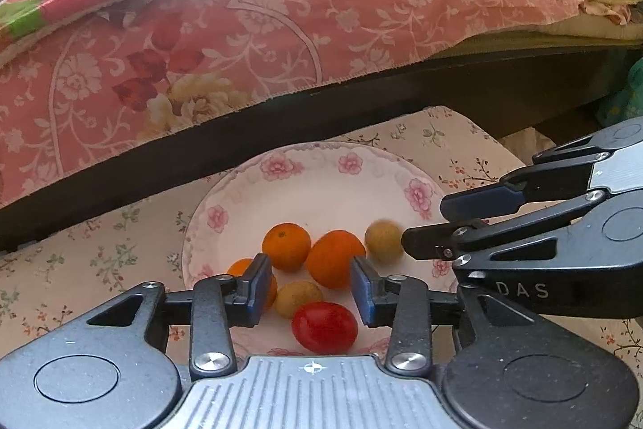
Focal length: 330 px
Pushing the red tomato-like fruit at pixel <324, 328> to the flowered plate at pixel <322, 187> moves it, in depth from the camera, farther
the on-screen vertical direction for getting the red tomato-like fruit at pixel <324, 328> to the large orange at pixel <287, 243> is up
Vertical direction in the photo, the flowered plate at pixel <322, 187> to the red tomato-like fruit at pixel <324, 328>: down.
